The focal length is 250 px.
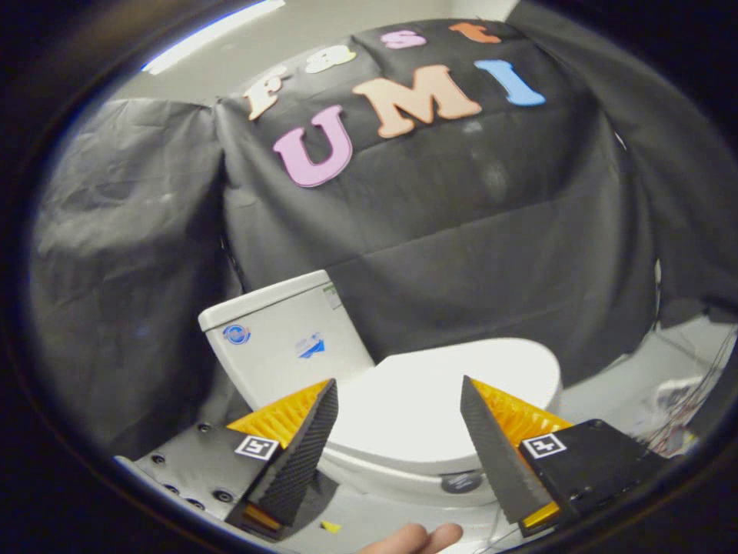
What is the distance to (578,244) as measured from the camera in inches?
22.36

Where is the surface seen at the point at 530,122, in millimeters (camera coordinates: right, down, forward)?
(481, -580, 525)

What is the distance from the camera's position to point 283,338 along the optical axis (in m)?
0.478

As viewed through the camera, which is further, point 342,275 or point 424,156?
point 342,275

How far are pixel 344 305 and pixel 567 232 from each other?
762 mm

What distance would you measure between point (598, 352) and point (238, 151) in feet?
5.467

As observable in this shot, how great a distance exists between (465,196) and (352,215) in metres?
0.351

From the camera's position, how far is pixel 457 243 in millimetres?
688

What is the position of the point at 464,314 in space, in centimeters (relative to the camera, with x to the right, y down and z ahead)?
(28.4, 12.8, 70.6)

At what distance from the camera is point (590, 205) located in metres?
0.536

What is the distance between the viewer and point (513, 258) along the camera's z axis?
25.30 inches

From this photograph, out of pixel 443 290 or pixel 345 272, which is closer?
pixel 443 290

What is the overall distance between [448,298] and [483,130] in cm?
61.0

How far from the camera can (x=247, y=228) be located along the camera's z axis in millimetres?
894

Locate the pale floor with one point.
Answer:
(629,385)

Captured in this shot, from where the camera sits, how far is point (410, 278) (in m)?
0.744

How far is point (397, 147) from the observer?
2.194 ft

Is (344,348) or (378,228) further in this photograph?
(378,228)
